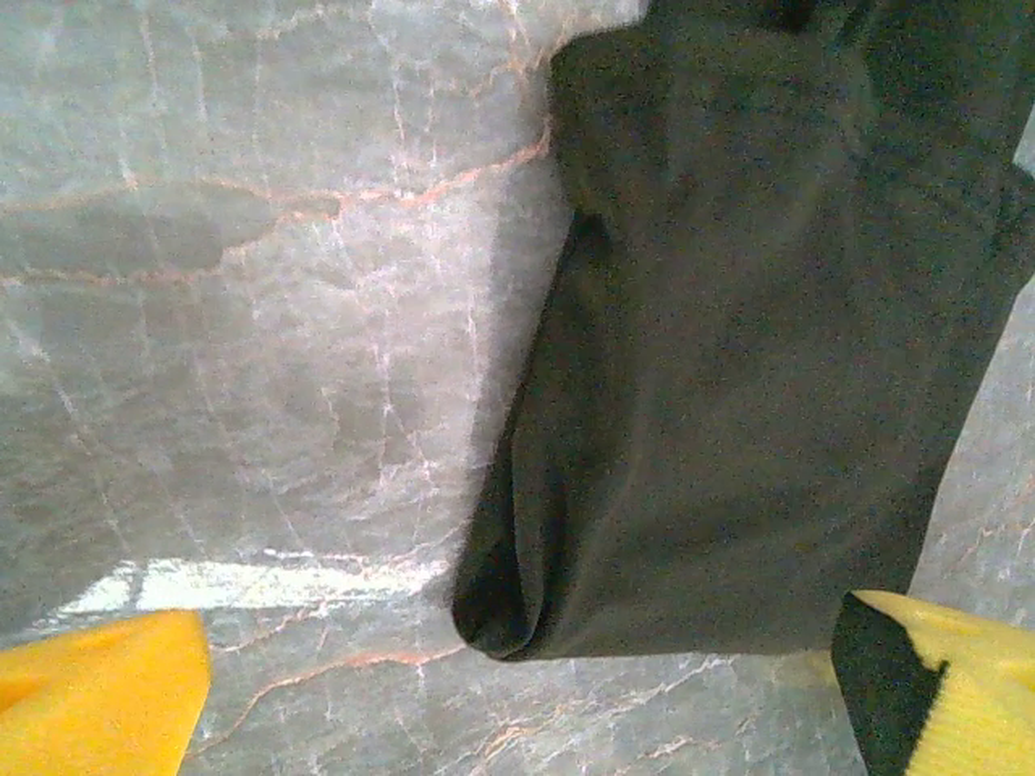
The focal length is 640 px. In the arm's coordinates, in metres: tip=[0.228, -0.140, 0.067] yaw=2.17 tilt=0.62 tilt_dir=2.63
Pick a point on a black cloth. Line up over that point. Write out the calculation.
Black cloth: pixel (796, 262)
Spot straight below the gripper: (378, 504)
Gap right in the picture: about 0.131 m
Gap up in the picture: about 0.052 m
Picture right, in the arm's axes = (cos(yaw), sin(yaw)) = (cos(2.17), sin(2.17)) = (-0.564, 0.826)
Picture up, in the arm's axes = (-sin(yaw), cos(yaw)) = (-0.826, -0.564)
Move = gap right * picture right + gap up * picture up = 0.131 * (-0.564, 0.826) + 0.052 * (-0.826, -0.564) = (-0.117, 0.079) m
New position = tip + move = (0.228, -0.140) + (-0.117, 0.079) = (0.111, -0.061) m
Length of the move = sqrt((-0.117)^2 + 0.079^2) = 0.141 m
Lined up already (within 0.02 m)? 0.141 >= 0.02, so no
